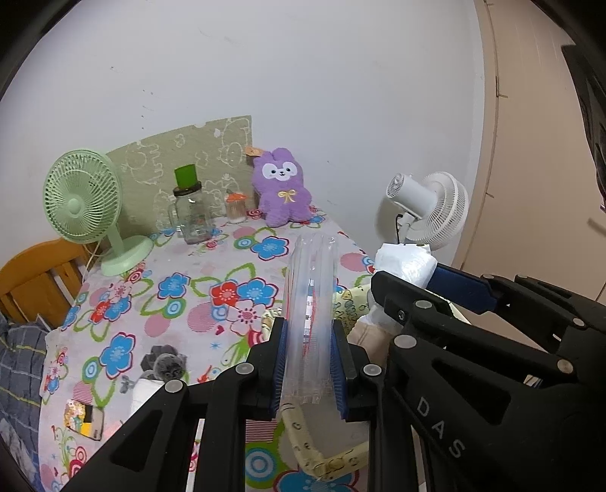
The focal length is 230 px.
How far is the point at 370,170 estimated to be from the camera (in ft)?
2.426

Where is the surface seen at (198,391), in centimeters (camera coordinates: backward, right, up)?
(-6.9, -3.9, -4.6)

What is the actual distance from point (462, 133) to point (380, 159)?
0.510 metres

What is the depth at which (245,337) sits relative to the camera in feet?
1.012

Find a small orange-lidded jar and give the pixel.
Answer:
(236, 208)

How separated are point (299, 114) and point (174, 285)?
0.548 meters

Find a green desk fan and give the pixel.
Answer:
(81, 208)

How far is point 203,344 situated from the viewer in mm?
297

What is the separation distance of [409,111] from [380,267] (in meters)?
0.822

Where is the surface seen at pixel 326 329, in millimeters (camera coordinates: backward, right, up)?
(-113, 10, -32)

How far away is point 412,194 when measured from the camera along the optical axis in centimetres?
63.5

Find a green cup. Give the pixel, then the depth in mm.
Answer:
(185,176), 443 mm

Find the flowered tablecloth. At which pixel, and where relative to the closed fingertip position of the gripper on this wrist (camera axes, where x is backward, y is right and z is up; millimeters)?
(182, 288), offset (-264, -232, -10)

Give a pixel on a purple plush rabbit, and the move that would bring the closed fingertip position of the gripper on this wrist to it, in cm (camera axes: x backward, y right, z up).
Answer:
[282, 189], offset (-41.7, -5.6, 21.7)

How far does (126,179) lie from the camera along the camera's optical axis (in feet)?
1.565

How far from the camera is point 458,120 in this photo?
713mm

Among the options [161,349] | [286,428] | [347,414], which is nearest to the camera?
[347,414]

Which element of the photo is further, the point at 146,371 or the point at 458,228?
the point at 458,228

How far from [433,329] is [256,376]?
2.47 inches

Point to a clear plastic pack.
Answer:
(313,288)

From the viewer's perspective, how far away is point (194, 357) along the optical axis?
0.279 metres

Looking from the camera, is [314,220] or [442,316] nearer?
[442,316]

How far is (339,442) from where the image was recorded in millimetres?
183
